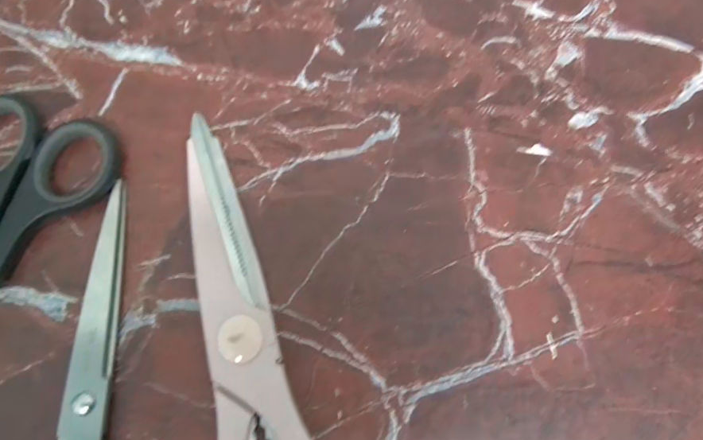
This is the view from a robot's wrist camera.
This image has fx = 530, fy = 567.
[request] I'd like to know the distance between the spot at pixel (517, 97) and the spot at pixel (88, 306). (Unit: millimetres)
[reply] ~195 millimetres
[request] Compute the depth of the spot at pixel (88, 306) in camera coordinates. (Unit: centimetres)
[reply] ~20.9 centimetres
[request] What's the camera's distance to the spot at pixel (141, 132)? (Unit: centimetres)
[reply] ~23.0 centimetres
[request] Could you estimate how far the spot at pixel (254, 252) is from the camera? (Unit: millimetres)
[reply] ~217 millimetres
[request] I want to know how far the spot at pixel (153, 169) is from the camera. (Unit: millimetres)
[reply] ~227 millimetres
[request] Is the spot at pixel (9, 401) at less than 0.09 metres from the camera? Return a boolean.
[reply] false
